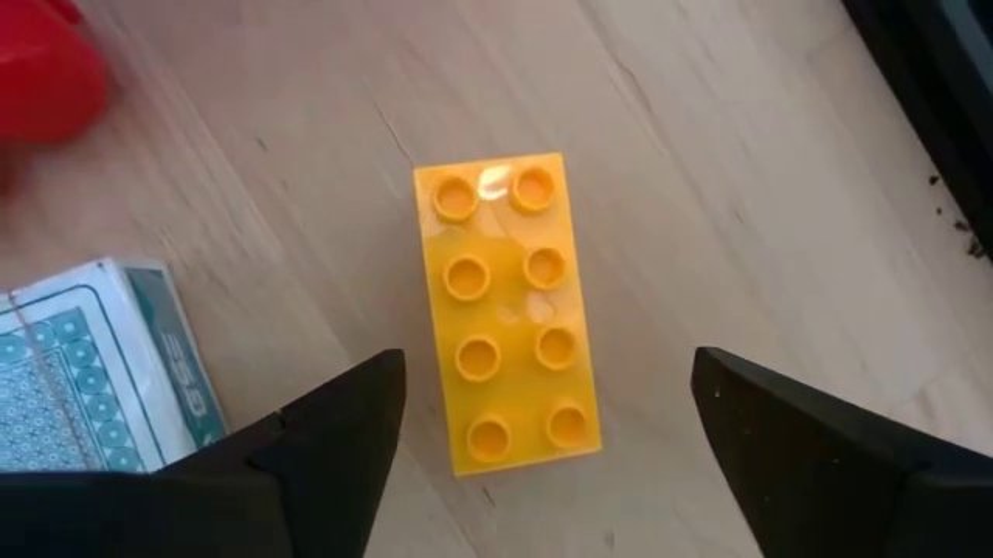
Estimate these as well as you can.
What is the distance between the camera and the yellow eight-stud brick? The camera is 10.3cm from the yellow eight-stud brick.
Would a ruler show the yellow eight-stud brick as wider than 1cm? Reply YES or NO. YES.
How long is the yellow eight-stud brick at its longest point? I'd put the yellow eight-stud brick at 6.3cm.
